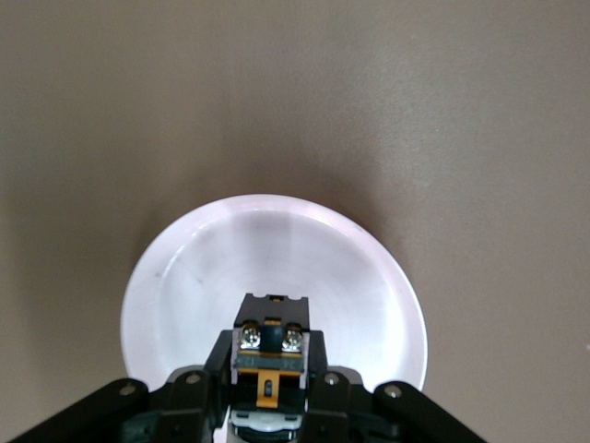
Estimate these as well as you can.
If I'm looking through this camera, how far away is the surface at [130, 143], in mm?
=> The surface at [130, 143] sits about 218 millimetres away.
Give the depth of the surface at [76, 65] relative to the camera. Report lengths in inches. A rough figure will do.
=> It's 8 inches away.
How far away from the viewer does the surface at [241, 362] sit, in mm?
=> Roughly 128 millimetres from the viewpoint.
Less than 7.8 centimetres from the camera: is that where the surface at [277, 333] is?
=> No.
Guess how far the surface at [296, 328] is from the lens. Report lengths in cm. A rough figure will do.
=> Roughly 13 centimetres from the viewpoint.
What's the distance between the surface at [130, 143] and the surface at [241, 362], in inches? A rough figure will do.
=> It's about 6 inches.
